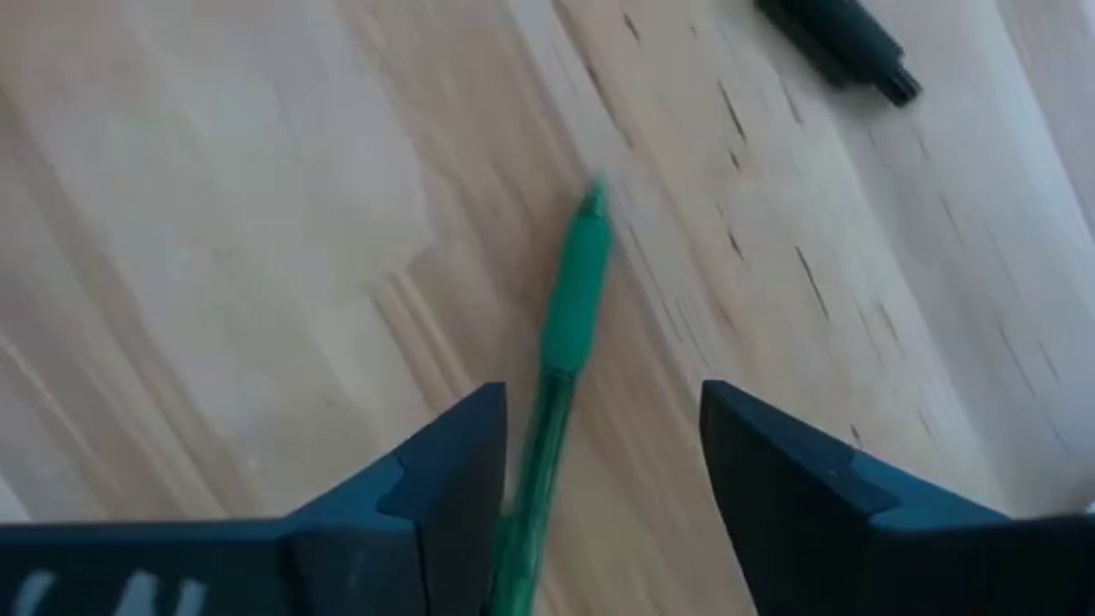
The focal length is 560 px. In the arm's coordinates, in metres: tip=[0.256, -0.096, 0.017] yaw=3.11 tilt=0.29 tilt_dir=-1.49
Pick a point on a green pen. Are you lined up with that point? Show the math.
Green pen: pixel (568, 334)
Spot straight below the gripper: (604, 377)
Offset right in the picture ~ -0.008 m
Offset up in the picture ~ 0.012 m
Picture right, in the arm's axes = (cos(yaw), sin(yaw)) = (cos(3.11), sin(3.11)) = (-1.000, 0.032)
Picture up, in the arm's axes = (-sin(yaw), cos(yaw)) = (-0.032, -1.000)
Move = offset right * picture right + offset up * picture up = -0.008 * (-1.000, 0.032) + 0.012 * (-0.032, -1.000) = (0.008, -0.012) m
Goal = tip + move = (0.256, -0.096) + (0.008, -0.012) = (0.264, -0.108) m
Distance to move = sqrt(0.008**2 + (-0.012)**2) = 0.014 m
Lined up (within 0.02 m)? 0.014 < 0.02, so yes
